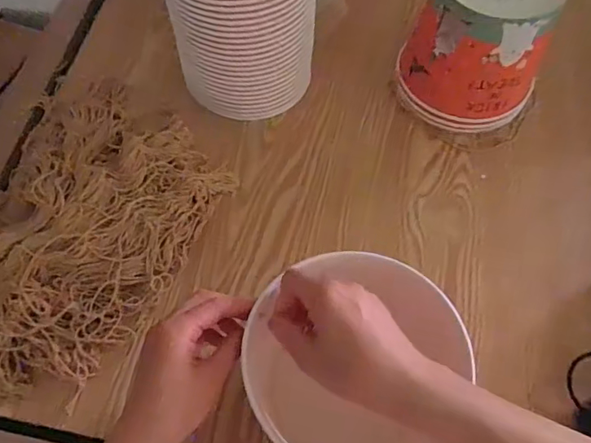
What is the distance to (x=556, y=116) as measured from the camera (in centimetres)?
64.2

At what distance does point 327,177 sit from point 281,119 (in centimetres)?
10.4

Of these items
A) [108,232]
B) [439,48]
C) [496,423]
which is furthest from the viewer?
[439,48]

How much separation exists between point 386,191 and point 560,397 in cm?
26.4

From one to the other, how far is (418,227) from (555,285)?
5.81 inches

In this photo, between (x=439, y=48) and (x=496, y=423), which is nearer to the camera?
(x=496, y=423)

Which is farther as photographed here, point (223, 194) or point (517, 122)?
point (517, 122)

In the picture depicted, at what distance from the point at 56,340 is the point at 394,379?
1.073 ft

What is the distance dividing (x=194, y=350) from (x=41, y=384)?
217 mm

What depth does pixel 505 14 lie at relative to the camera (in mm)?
513

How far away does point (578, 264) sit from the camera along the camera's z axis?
541 mm

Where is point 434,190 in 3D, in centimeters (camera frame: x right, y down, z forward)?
(15.8, -3.6, 58.1)

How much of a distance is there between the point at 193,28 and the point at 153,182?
0.569 ft

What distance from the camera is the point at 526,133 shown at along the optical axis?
2.038 feet

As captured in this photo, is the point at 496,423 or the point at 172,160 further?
the point at 172,160

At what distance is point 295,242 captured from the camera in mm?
551

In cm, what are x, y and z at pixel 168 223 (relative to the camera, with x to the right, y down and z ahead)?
(-13.2, 0.2, 51.2)

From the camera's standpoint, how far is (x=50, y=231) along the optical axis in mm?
478

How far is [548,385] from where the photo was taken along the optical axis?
0.482m

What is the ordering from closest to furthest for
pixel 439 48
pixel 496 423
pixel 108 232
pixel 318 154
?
pixel 496 423 < pixel 108 232 < pixel 439 48 < pixel 318 154

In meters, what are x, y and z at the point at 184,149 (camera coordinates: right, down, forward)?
(-0.130, -0.084, 0.579)

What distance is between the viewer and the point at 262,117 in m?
0.631

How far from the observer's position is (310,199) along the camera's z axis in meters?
0.576
